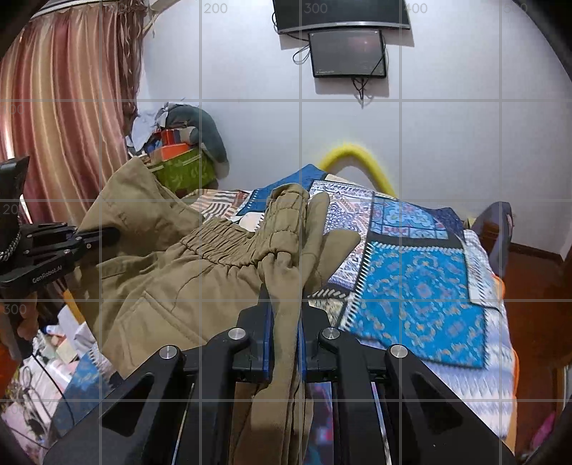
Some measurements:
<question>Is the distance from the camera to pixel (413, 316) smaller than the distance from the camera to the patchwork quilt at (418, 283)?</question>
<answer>yes</answer>
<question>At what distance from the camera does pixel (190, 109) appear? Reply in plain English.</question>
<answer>It's roughly 125.4 cm from the lens.</answer>
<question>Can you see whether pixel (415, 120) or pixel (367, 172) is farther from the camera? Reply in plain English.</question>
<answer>Pixel (367, 172) sits farther back.</answer>
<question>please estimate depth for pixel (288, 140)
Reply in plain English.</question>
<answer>Somewhere near 130.0 cm.</answer>
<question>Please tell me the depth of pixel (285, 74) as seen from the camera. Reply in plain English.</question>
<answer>Roughly 105.2 cm.</answer>
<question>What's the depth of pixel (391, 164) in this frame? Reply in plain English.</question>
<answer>112.3 cm, roughly.</answer>
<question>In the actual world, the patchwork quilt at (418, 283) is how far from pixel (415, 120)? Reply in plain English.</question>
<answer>Just about 104.8 cm.</answer>
